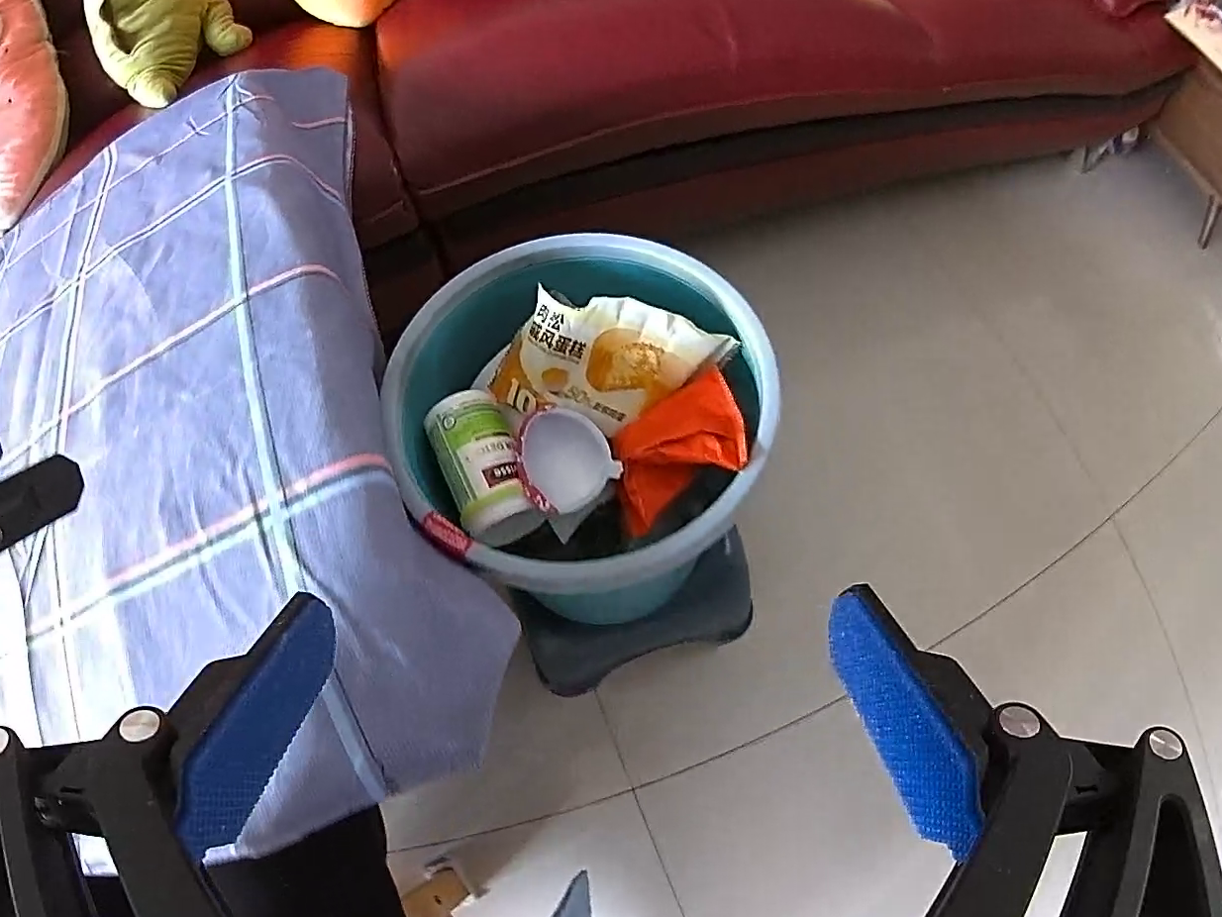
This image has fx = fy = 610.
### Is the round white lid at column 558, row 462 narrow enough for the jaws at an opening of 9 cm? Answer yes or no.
yes

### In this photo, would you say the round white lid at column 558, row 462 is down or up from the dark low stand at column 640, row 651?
up

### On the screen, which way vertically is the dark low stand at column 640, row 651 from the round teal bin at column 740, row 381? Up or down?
down

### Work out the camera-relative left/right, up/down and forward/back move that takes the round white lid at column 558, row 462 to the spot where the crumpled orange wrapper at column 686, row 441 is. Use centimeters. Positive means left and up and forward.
-7.0, 1.3, -2.6

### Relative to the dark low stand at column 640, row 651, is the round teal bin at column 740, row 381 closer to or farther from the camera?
closer

